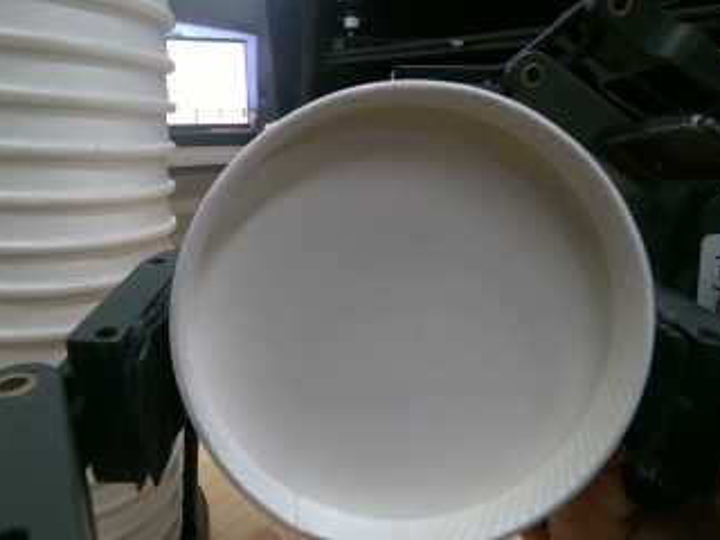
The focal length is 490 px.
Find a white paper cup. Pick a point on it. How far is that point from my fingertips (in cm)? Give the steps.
Where the fingertips would meet: at (369, 302), depth ≈ 11.4 cm
White paper cup: at (412, 309), depth ≈ 8.1 cm
Ahead = object depth − fingertip depth = 8.1 − 11.4 = -3.3 cm
Right of the fingertips ≈ 0.4 cm
Down from the fingertips ≈ -0.1 cm
Straight-line distance = √(ahead² + right² + down²) = √((-3.3)² + 0.4² + (-0.1)²) = 3.3 cm
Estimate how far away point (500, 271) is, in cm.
8.1
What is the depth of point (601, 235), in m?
0.078
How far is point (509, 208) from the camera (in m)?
0.080
